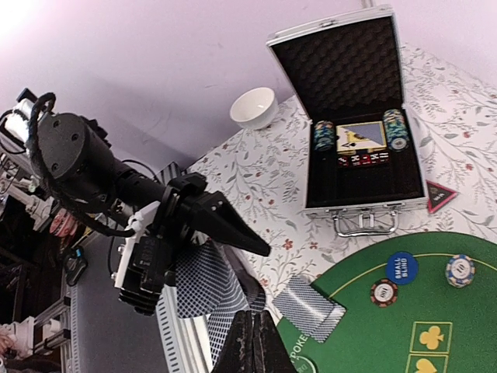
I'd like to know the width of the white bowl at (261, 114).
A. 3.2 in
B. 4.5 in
B
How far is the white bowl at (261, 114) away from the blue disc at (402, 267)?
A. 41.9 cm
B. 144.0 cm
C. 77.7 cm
A
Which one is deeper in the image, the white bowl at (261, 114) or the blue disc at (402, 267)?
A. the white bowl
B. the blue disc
A
